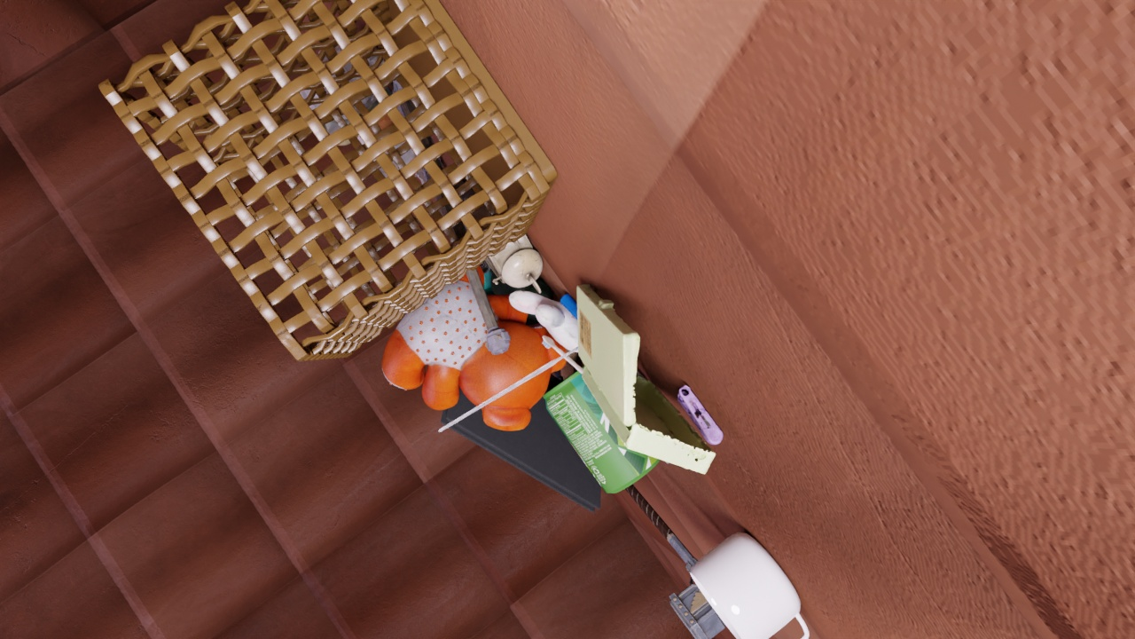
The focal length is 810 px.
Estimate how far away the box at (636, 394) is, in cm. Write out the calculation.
Edge pixels: (580, 285), (702, 474)
Physical size across the view: about 17.8 cm
Size in the image = sqrt((702 - 580)^2 + (474 - 285)^2) = 225 px
Depth = focal length * physical size / size in the image = 810 * 17.8 / 225 = 64.1 cm
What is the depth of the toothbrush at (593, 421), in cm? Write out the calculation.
Edge pixels: (556, 384), (645, 474)
Physical size across the view: about 13.1 cm
Size in the image = sqrt((645 - 556)^2 + (474 - 384)^2) = 127 px
Depth = focal length * physical size / size in the image = 810 * 13.1 / 127 = 83.6 cm
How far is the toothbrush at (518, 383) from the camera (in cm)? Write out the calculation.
Edge pixels: (437, 429), (577, 365)
Physical size across the view: about 13.8 cm
Size in the image = sqrt((577 - 437)^2 + (429 - 365)^2) = 154 px
Depth = focal length * physical size / size in the image = 810 * 13.8 / 154 = 72.6 cm
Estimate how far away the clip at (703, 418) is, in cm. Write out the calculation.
Edge pixels: (679, 388), (720, 444)
Physical size across the view: about 5.3 cm
Size in the image = sqrt((720 - 679)^2 + (444 - 388)^2) = 69 px
Depth = focal length * physical size / size in the image = 810 * 5.3 / 69 = 62.2 cm
